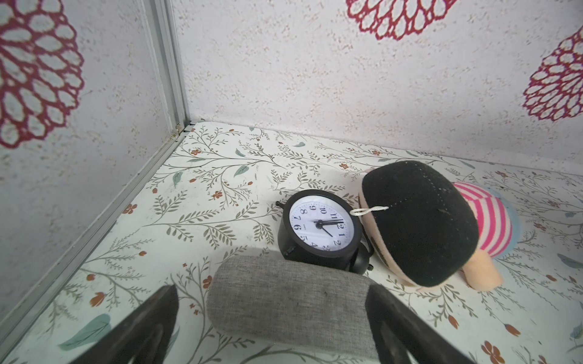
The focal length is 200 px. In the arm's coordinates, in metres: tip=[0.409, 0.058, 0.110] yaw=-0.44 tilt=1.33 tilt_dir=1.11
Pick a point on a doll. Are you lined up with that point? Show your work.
Doll: at (419, 227)
Where the gripper would land, going straight down: (269, 347)
Offset right in the picture ≈ 0.130 m
Offset up in the picture ≈ 0.072 m
Picture right, in the arm's axes = (cos(yaw), sin(yaw)) = (cos(-0.44), sin(-0.44)) = (0.905, -0.426)
Picture up, in the arm's axes = (-sin(yaw), cos(yaw)) = (0.426, 0.905)
Move = offset right × picture right + offset up × picture up = 0.130 × (0.905, -0.426) + 0.072 × (0.426, 0.905) = (0.148, 0.010) m
Goal = tip + move = (0.409, 0.058) + (0.148, 0.010) = (0.557, 0.068) m
Distance to move = √(0.148² + 0.010²) = 0.148 m
Lined up (within 0.02 m)? 0.148 ≥ 0.02, so no
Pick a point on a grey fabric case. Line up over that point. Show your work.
Grey fabric case: at (290, 299)
Where the gripper would land, going straight down: (269, 347)
Offset right in the picture ≈ 0.016 m
Offset up in the picture ≈ 0.027 m
Picture right, in the arm's axes = (cos(yaw), sin(yaw)) = (cos(-0.44), sin(-0.44)) = (0.905, -0.426)
Picture up, in the arm's axes = (-sin(yaw), cos(yaw)) = (0.426, 0.905)
Move = offset right × picture right + offset up × picture up = 0.016 × (0.905, -0.426) + 0.027 × (0.426, 0.905) = (0.026, 0.018) m
Goal = tip + move = (0.409, 0.058) + (0.026, 0.018) = (0.435, 0.076) m
Distance to move = √(0.026² + 0.018²) = 0.032 m
Already lined up (within 0.02 m)? 0.032 ≥ 0.02, so no
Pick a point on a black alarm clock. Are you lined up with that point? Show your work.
Black alarm clock: at (318, 228)
Where the gripper would land, going straight down: (269, 347)
Offset right in the picture ≈ 0.049 m
Offset up in the picture ≈ 0.094 m
Picture right, in the arm's axes = (cos(yaw), sin(yaw)) = (cos(-0.44), sin(-0.44)) = (0.905, -0.426)
Picture up, in the arm's axes = (-sin(yaw), cos(yaw)) = (0.426, 0.905)
Move = offset right × picture right + offset up × picture up = 0.049 × (0.905, -0.426) + 0.094 × (0.426, 0.905) = (0.084, 0.064) m
Goal = tip + move = (0.409, 0.058) + (0.084, 0.064) = (0.493, 0.122) m
Distance to move = √(0.084² + 0.064²) = 0.106 m
Lined up (within 0.02 m)? 0.106 ≥ 0.02, so no
